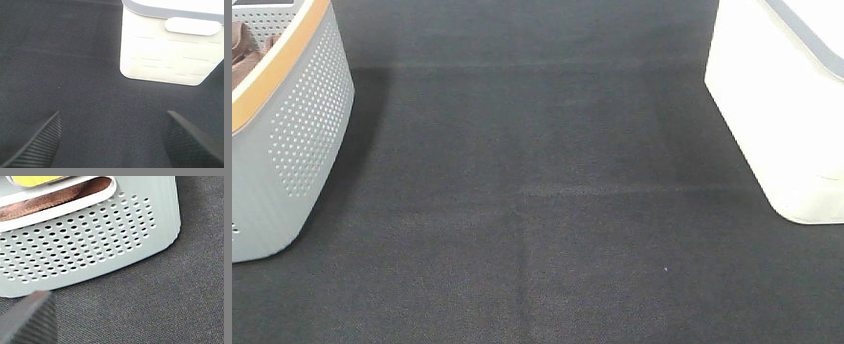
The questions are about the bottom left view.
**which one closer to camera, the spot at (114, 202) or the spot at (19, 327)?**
the spot at (19, 327)

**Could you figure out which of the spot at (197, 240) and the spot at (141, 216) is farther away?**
the spot at (197, 240)

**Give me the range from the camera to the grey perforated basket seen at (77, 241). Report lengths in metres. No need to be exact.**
0.38 m

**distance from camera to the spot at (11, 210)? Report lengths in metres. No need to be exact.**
0.36 m

